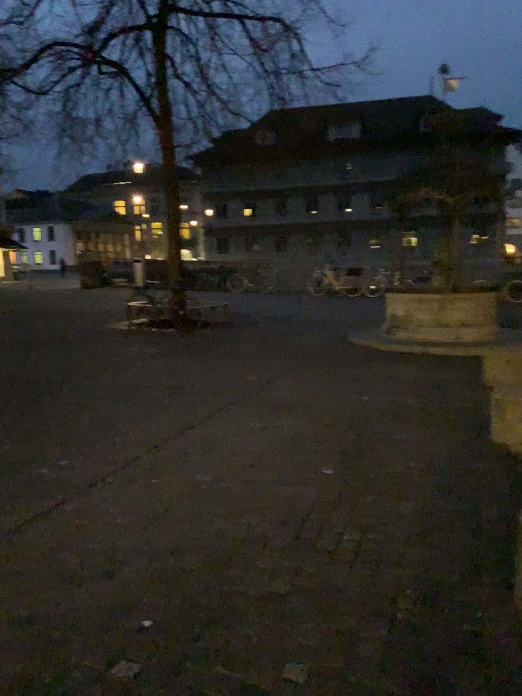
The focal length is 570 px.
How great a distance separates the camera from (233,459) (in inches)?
152

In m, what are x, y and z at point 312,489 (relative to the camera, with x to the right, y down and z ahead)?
(0.31, 0.88, 3.35)

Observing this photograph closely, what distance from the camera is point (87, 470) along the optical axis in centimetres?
361

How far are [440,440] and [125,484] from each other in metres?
2.29

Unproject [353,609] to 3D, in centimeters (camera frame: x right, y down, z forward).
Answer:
(36, 103, 218)

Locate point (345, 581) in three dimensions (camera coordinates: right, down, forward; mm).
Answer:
(354, 1000, 2359)

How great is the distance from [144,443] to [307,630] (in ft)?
7.78

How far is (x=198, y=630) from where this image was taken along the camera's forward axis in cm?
205

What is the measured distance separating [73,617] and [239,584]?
2.13 ft

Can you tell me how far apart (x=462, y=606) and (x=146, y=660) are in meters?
1.19

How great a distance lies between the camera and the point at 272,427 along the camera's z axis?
15.1 ft

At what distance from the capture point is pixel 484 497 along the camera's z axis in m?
3.22

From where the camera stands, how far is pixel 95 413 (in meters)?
4.90

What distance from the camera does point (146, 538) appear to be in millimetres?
2730

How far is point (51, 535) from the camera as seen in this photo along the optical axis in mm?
2748

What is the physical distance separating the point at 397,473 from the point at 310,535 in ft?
3.38

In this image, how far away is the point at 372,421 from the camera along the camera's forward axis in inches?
186
